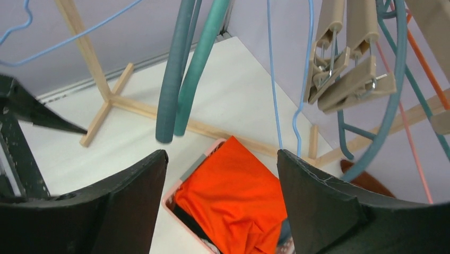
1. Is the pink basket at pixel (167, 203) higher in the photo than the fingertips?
No
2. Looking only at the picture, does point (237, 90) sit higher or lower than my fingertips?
Higher
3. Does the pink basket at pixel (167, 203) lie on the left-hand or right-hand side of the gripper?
Left
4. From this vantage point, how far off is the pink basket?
487 mm
